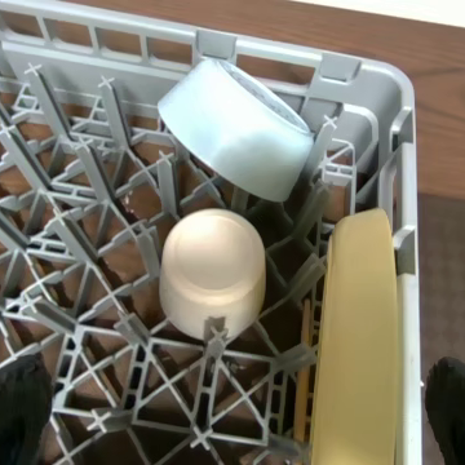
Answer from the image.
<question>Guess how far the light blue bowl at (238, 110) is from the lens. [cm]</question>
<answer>The camera sees the light blue bowl at (238, 110) at a depth of 25.4 centimetres.</answer>
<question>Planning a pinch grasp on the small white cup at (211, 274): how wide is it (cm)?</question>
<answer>From the image, the width of the small white cup at (211, 274) is estimated at 5.8 centimetres.</answer>
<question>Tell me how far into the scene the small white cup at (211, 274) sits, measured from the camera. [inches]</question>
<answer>The estimated depth of the small white cup at (211, 274) from the camera is 9.0 inches.</answer>
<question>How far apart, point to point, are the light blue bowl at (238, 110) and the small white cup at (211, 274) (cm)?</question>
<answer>The distance separating the light blue bowl at (238, 110) and the small white cup at (211, 274) is roughly 10.1 centimetres.</answer>
